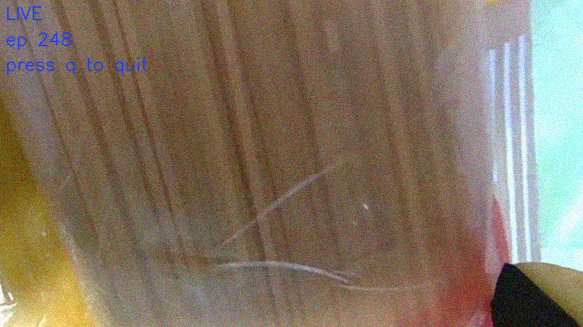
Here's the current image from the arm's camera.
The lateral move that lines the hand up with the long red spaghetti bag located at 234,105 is 0.001 metres to the left.
